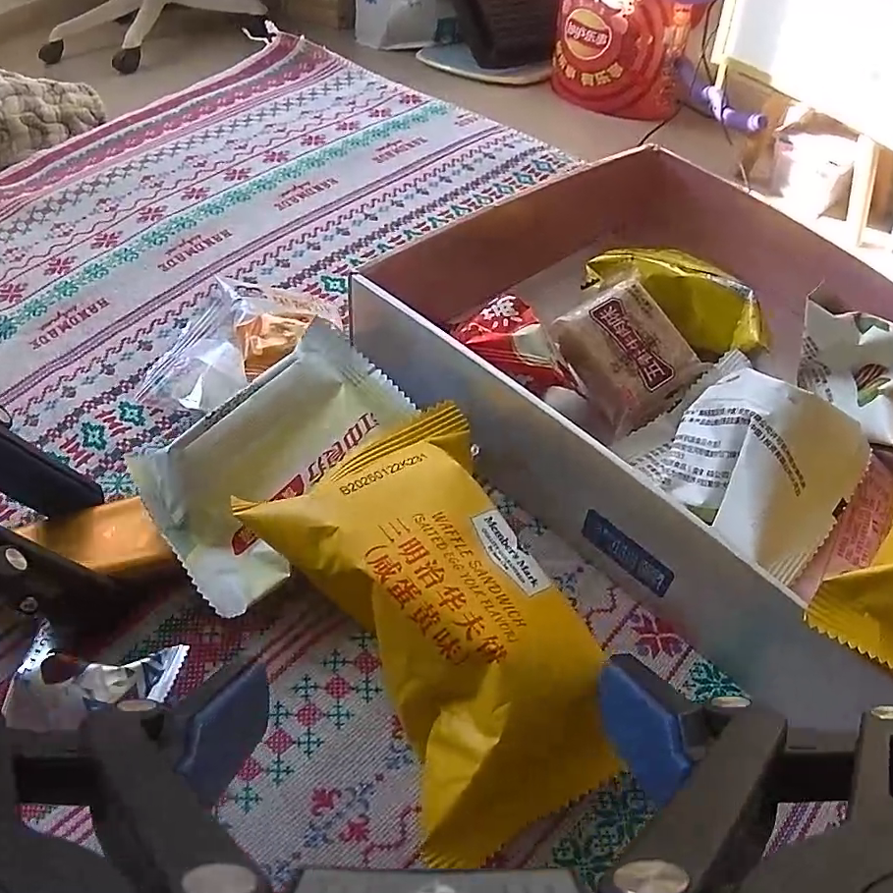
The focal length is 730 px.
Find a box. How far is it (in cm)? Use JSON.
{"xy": [731, 609], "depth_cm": 18.7}
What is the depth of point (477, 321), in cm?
24.5
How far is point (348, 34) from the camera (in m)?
1.422
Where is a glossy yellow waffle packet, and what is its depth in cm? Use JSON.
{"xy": [490, 662], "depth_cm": 15.4}
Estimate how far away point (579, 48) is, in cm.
113.5
